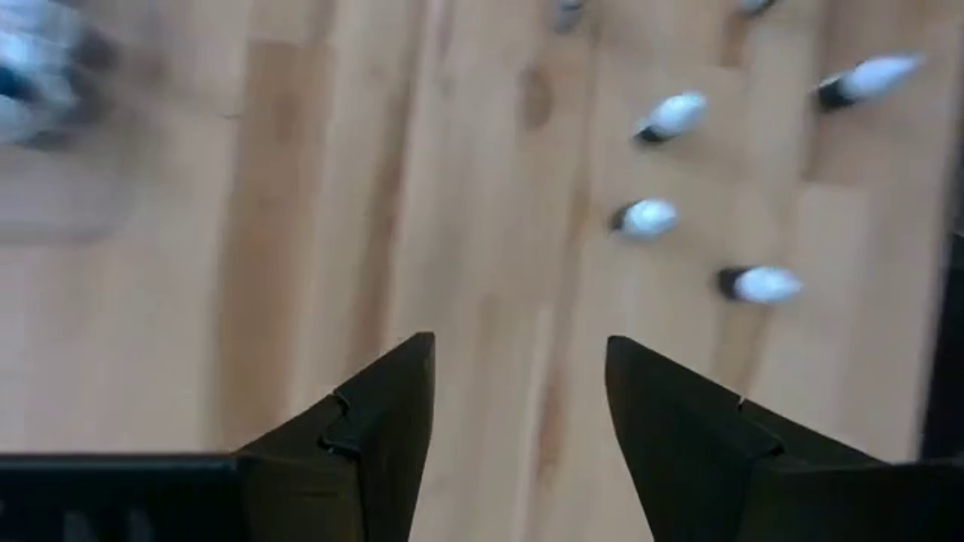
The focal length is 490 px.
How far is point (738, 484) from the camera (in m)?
0.062
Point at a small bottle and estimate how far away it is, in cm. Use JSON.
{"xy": [678, 113], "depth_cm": 22.5}
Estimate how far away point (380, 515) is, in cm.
6.7
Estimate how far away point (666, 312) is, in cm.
27.3
